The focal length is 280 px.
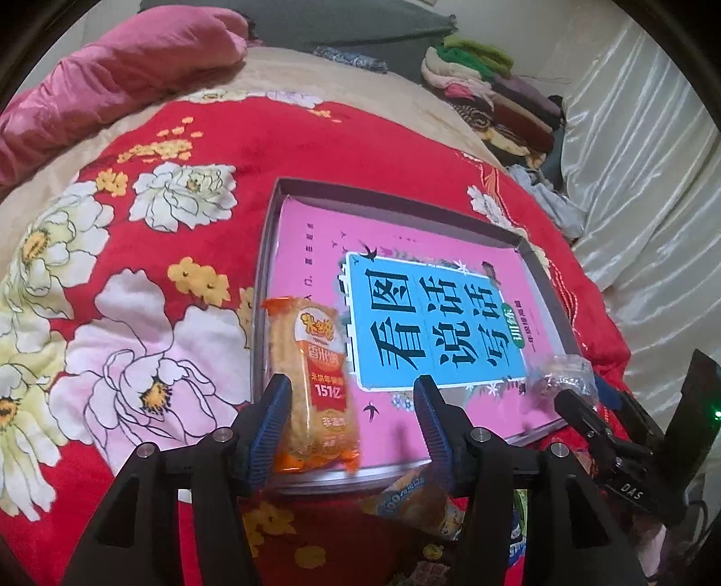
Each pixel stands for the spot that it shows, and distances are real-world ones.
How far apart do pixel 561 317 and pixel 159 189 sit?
0.417 meters

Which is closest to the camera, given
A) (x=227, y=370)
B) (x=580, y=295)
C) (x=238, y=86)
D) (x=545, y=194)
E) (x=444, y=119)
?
(x=227, y=370)

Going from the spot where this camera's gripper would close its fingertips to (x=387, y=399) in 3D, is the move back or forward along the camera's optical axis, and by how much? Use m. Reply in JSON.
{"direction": "forward", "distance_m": 0.039}

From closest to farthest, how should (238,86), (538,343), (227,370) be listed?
(227,370) < (538,343) < (238,86)

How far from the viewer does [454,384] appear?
0.621 ft

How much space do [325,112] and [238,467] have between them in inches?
20.68

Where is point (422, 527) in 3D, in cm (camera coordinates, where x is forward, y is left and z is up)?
(8.9, -2.9, -9.3)

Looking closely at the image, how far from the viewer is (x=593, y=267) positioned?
1031 mm

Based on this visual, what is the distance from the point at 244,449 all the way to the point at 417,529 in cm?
8.2

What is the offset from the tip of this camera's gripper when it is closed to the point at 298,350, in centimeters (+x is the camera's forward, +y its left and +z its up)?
(0.7, 2.8, 1.4)

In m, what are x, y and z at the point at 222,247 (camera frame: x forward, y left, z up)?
(0.174, 0.092, 0.042)

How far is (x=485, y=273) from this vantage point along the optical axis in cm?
27.5

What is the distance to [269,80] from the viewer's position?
1.664 ft

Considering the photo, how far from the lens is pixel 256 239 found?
0.651 ft

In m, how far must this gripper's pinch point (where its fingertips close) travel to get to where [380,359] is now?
0.056

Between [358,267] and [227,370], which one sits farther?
[358,267]

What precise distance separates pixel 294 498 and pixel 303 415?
0.147 feet

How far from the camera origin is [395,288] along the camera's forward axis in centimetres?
22.2

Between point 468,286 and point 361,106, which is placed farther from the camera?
point 361,106

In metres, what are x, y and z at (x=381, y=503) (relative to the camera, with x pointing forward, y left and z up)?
(0.090, -0.010, -0.076)

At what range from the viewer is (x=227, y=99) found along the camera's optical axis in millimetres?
332

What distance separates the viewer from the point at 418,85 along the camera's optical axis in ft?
3.972

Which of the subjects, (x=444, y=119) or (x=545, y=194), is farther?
(x=545, y=194)

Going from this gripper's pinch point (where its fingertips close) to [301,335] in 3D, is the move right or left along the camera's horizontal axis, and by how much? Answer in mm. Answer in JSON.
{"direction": "left", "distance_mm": 28}

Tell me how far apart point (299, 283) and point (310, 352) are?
2.76 inches

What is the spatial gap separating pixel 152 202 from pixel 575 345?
421 mm

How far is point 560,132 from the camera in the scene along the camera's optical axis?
1144mm
